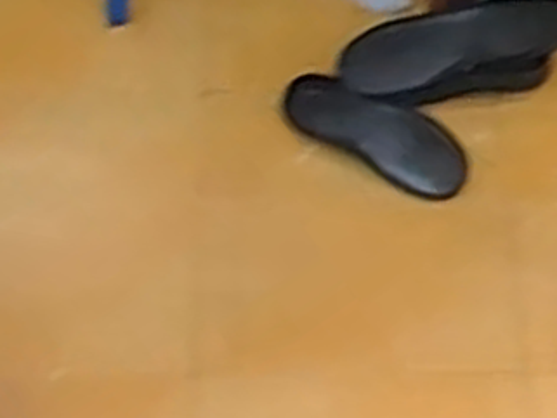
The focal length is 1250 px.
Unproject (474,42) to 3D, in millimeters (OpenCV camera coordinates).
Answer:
(255, -216, 1598)

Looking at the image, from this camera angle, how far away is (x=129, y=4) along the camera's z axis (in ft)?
5.324

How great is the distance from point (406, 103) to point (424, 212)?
142mm

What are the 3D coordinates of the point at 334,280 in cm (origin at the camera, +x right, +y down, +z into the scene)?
(6.7, 8.4, 149.8)

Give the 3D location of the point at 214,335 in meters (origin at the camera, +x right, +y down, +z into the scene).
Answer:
(-0.073, 0.146, 1.469)

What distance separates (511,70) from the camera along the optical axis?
1610 mm

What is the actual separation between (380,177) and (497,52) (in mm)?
228

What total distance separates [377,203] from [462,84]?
0.198m

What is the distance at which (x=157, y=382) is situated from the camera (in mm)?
1448

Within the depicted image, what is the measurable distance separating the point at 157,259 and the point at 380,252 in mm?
270

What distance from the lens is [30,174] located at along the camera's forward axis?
154.8 centimetres

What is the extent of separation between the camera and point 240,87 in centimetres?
161.9

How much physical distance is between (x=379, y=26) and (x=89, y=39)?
1.226 feet

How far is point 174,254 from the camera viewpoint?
4.988ft

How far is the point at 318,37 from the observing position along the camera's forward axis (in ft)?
5.402

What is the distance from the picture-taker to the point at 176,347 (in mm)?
1462

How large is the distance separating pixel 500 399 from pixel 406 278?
182 millimetres

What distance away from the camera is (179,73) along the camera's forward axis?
63.79 inches
